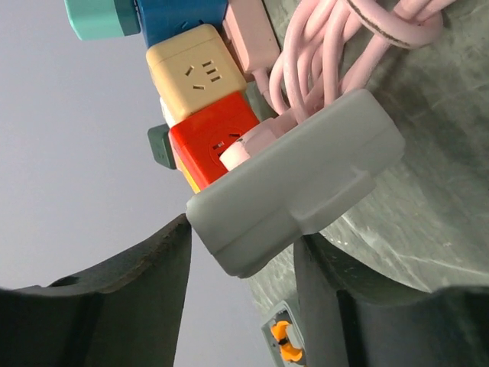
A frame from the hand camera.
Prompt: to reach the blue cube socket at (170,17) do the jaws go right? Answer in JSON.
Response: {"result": false}

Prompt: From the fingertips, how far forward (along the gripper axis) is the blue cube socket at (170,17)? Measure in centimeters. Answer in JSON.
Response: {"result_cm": 15.4}

